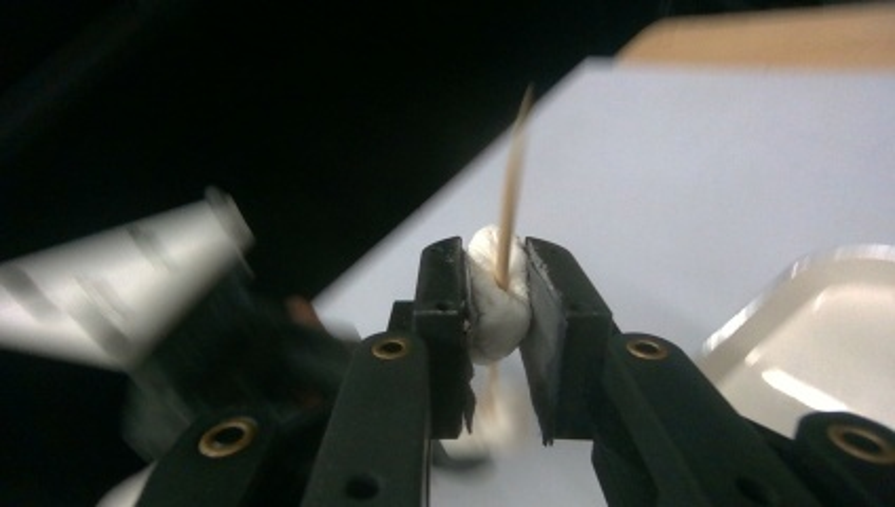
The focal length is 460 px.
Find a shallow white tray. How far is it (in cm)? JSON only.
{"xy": [813, 349], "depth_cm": 19.8}
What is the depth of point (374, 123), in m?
0.910
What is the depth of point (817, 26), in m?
0.361
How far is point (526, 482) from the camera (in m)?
0.232
